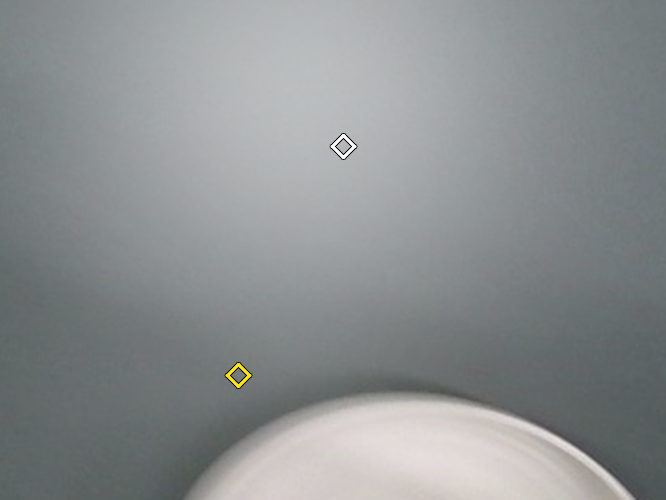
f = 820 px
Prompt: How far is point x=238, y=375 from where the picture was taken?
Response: roughly 12.8 in

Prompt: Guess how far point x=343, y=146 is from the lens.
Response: roughly 11.7 in

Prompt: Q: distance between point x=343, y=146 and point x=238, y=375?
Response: roughly 4.0 in

